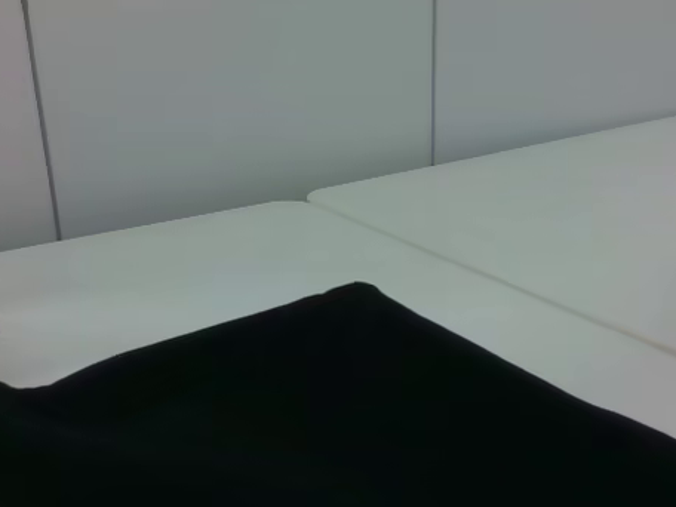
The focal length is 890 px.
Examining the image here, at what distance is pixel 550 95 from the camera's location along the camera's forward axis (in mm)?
1011

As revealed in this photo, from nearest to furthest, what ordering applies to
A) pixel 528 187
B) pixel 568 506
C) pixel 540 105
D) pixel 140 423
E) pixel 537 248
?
pixel 568 506 < pixel 140 423 < pixel 537 248 < pixel 528 187 < pixel 540 105

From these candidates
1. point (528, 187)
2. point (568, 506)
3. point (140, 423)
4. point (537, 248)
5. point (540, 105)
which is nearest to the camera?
point (568, 506)

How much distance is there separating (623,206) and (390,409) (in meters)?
0.406

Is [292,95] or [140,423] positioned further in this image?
[292,95]

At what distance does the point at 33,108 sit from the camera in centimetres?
75.8

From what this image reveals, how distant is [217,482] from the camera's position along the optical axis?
385 millimetres

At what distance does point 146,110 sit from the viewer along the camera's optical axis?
0.802 metres

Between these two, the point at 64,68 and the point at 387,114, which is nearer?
the point at 64,68

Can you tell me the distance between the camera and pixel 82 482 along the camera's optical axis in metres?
0.386

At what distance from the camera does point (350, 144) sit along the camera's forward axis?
0.911 m

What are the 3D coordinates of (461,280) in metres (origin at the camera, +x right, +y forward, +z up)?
(0.085, 0.617, -0.019)

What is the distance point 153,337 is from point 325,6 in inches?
16.95

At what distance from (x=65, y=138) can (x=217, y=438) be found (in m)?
0.444

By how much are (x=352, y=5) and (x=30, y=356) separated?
491 mm

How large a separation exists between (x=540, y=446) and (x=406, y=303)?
0.619ft

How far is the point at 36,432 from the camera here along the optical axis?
41.8 centimetres

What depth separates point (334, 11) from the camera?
0.858 metres

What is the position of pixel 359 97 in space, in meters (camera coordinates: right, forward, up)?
(0.022, 0.899, 0.157)

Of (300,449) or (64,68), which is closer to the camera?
(300,449)

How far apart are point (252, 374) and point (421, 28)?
1.764ft

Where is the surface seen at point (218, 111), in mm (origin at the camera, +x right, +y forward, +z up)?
(-112, 834, 132)

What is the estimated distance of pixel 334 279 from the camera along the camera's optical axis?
63.0 cm
